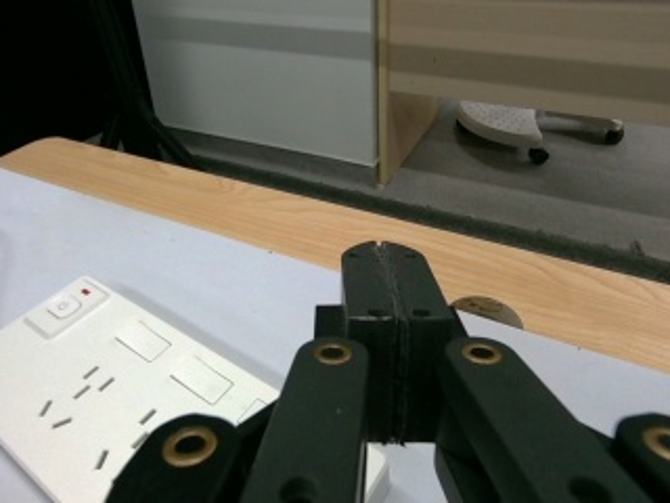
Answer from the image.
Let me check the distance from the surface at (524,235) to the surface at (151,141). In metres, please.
1.149 m

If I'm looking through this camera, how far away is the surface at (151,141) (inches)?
55.2 in

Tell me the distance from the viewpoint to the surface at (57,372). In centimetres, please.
22.3 cm

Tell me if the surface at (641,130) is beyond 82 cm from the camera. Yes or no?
Yes

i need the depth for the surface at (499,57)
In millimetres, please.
1172 mm

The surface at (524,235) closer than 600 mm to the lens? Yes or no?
No

